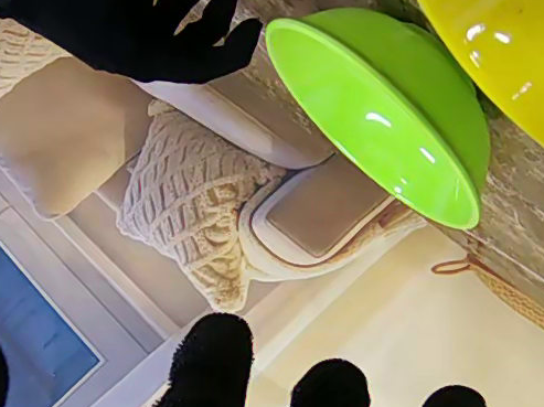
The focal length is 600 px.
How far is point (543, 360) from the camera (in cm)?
55.2
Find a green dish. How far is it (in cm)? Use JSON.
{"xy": [370, 74], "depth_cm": 25.0}
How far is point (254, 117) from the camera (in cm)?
66.9
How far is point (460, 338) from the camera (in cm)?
57.9
